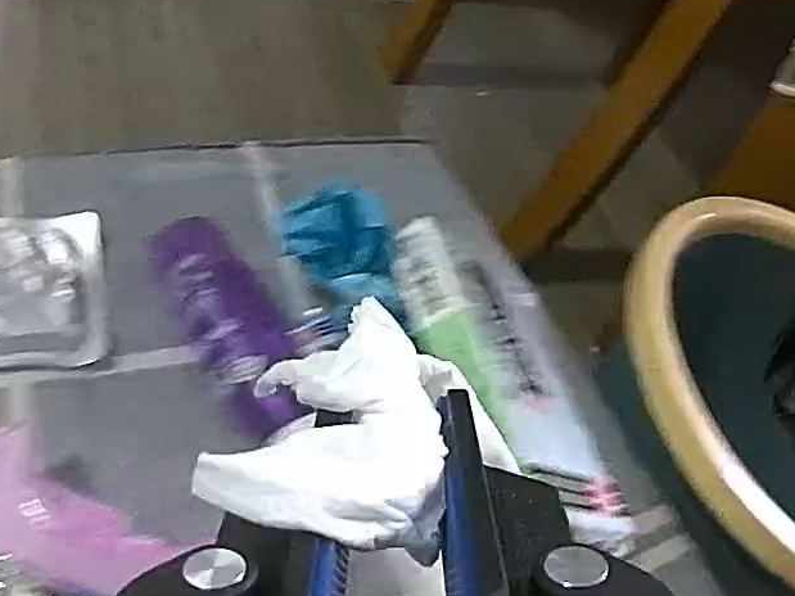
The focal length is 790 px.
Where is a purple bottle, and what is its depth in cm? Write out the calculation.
Position in the image: (226, 321)
Endpoints: (190, 347), (275, 296)
Apparent span = √((275 − 190)² + (347 − 296)²) = 99 px
True span ≈ 3.6 cm
Depth = focal length × true span / apparent span = 790 × 3.6 / 99 = 28.7 cm
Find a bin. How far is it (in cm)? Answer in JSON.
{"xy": [714, 456], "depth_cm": 28.6}
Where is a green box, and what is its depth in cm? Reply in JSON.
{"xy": [470, 328], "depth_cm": 27.0}
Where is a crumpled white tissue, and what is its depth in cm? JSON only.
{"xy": [355, 456], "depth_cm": 9.9}
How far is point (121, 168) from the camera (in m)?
0.338
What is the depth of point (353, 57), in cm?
92.9
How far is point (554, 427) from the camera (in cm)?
27.2
